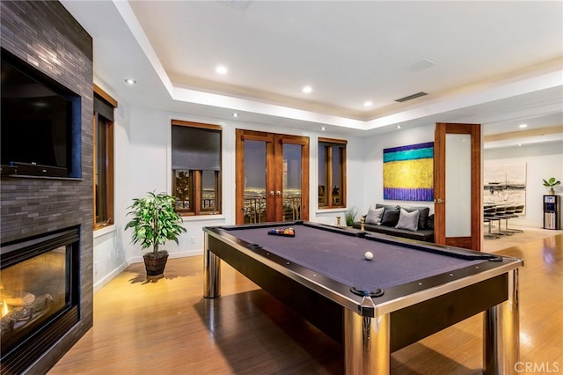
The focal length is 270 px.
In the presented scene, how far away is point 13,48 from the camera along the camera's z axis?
61.6 inches

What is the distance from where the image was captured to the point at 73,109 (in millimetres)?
2250

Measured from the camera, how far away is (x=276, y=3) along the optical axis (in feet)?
8.05

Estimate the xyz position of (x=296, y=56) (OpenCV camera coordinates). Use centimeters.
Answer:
(19, -167, 345)

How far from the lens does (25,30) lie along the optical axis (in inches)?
65.3

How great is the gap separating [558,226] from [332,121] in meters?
7.81

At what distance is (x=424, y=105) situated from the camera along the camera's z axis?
5141 millimetres

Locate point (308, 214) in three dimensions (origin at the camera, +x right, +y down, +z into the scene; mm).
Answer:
(600, 600, 6059)

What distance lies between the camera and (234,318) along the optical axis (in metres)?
2.50

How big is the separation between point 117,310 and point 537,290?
4622mm

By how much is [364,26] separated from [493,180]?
9.28 m

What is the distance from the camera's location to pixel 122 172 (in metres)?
4.04

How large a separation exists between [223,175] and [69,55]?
312 centimetres

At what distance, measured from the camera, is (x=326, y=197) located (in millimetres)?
6520

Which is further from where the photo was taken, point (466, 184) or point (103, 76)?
point (466, 184)

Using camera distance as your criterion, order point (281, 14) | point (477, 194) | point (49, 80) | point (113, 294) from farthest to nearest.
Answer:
point (477, 194), point (113, 294), point (281, 14), point (49, 80)

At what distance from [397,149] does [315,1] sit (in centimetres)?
441

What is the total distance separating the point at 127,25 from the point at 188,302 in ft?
8.70

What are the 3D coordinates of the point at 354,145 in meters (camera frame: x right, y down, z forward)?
(1.83, -1.05, 6.82)

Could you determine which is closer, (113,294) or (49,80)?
(49,80)

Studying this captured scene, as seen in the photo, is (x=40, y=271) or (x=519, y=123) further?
(x=519, y=123)

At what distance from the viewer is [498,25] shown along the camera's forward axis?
9.16ft

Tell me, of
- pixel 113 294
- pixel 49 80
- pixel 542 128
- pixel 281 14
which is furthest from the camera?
pixel 542 128
